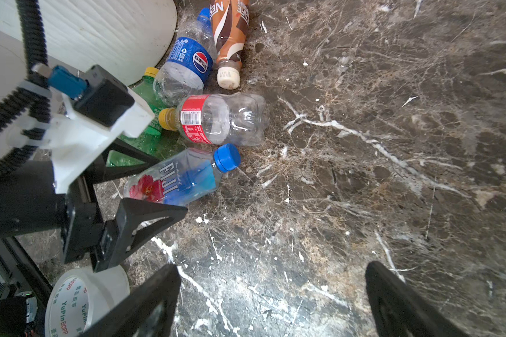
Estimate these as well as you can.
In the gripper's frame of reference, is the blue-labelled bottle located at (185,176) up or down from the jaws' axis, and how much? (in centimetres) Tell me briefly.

The gripper should go 2.9 cm down.

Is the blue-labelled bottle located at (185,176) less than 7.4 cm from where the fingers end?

No.

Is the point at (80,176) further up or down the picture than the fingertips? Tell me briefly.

In the picture, the point at (80,176) appears further up.

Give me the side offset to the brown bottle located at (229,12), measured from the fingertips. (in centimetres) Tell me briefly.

Should be 5.6 cm left.

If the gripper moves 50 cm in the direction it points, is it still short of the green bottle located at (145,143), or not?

No.

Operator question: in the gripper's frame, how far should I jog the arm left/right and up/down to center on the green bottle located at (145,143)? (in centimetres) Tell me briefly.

The gripper should go 19.4 cm left and 2.2 cm down.

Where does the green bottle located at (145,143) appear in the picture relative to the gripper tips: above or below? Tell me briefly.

In the picture, the green bottle located at (145,143) is above the gripper tips.

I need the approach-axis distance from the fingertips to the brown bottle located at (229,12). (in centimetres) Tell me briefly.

Roughly 26.7 cm.

